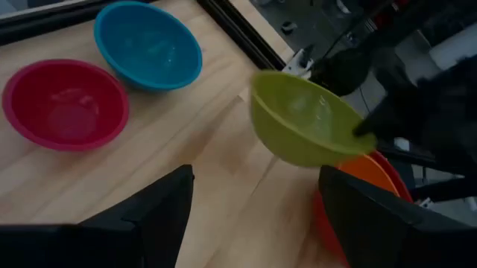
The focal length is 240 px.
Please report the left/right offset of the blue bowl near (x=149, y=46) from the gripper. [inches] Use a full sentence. Measured left/right from the fingertips, the blue bowl near (x=149, y=46) sits 6.2 inches to the left.
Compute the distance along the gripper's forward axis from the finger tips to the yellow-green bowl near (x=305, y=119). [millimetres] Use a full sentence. The gripper's remaining advance to be level with the yellow-green bowl near (x=305, y=119) is 268 millimetres.
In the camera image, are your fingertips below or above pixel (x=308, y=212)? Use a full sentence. In the camera image, the fingertips are above pixel (x=308, y=212).
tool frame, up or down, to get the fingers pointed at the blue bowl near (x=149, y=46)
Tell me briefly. You'd move up.
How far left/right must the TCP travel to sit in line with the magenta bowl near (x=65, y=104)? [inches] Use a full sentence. The left/right gap between the gripper fingers and the magenta bowl near (x=65, y=104) measures 9.0 inches to the left.
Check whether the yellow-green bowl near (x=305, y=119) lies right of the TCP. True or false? True
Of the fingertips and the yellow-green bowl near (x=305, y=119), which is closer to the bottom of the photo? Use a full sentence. The fingertips are nearer the bottom of the photo than the yellow-green bowl near (x=305, y=119).
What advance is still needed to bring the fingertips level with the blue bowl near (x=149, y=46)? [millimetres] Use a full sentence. The forward offset of the blue bowl near (x=149, y=46) from the gripper's fingertips along the gripper's pointing direction is 316 millimetres.
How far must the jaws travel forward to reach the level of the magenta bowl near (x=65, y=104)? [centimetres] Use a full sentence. Looking down the gripper's axis, the fingertips are behind the magenta bowl near (x=65, y=104) by 19.8 centimetres.
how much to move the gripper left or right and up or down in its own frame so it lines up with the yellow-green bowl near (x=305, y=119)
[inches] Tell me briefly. It's 3.6 inches to the right and 1.9 inches down.
